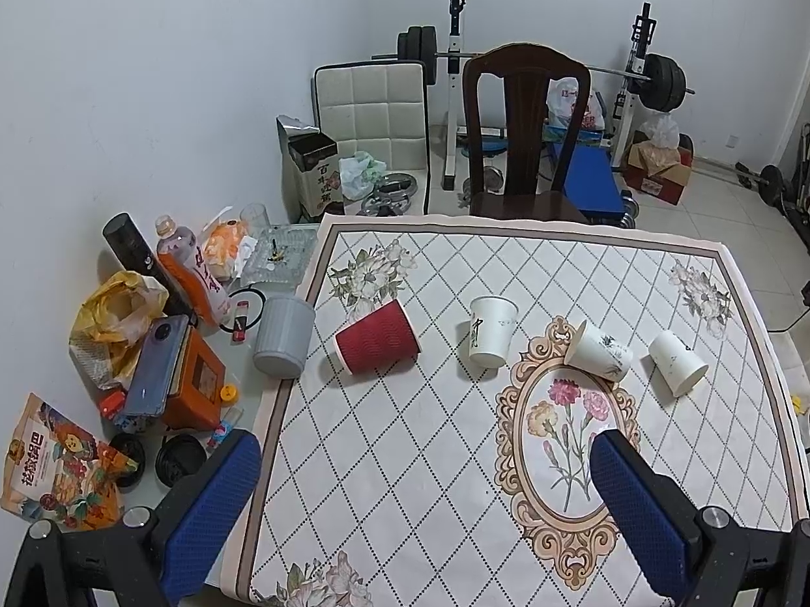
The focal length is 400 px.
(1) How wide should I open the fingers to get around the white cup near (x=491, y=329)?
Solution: 0.063 m
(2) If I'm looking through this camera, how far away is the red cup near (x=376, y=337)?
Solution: 0.533 m
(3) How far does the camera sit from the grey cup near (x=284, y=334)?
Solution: 0.543 m
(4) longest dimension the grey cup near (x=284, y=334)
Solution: 0.126 m
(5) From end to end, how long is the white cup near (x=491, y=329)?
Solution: 0.105 m
